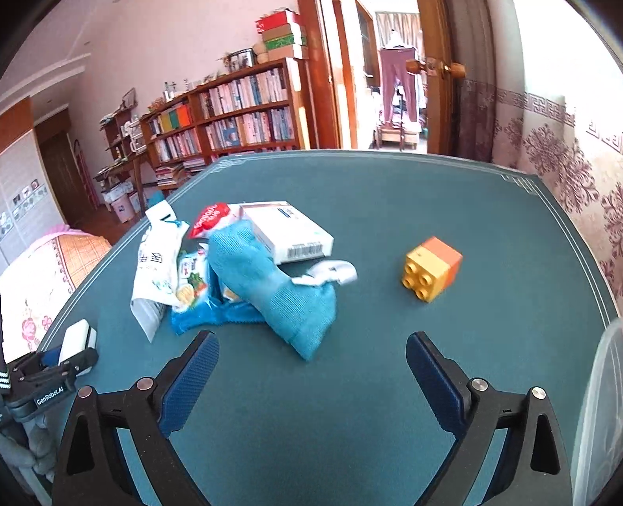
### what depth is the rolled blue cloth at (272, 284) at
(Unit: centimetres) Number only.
16.2

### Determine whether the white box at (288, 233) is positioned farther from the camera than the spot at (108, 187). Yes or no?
No.

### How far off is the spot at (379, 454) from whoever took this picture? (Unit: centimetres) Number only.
10.2

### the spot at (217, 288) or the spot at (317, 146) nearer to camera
spot at (217, 288)

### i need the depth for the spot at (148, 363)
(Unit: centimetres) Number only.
16.7

